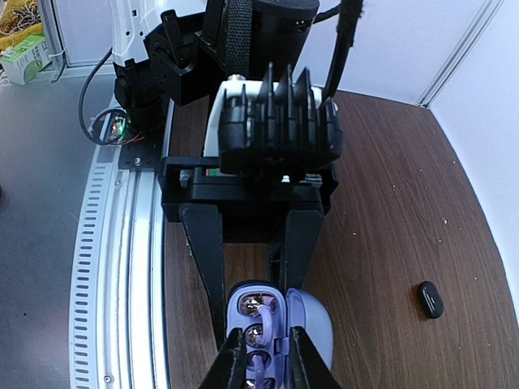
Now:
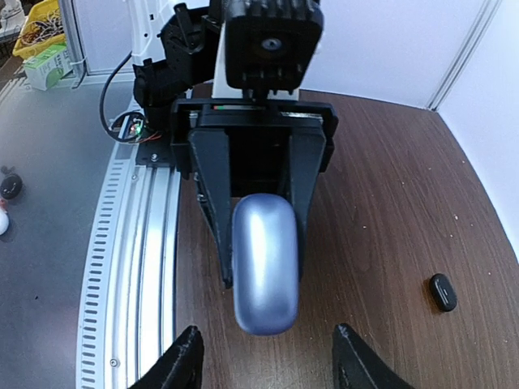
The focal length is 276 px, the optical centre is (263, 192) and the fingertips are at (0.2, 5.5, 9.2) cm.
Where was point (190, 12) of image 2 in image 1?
[180, 20]
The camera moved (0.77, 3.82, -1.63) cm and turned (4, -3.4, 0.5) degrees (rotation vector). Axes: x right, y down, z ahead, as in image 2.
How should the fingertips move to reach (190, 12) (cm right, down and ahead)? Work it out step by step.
In image 1: (180, 20)
Lens distortion: too large to triangulate
Depth by eye ≈ 21.2 cm
Right of the camera ≈ -6.7 cm
Down from the camera ≈ -16.8 cm
Offset = (right, down, depth) − fingertips = (-6.7, -16.8, 21.2) − (0.2, 5.5, 9.2) = (-6.9, -22.3, 12.0) cm
Between the fingers? no
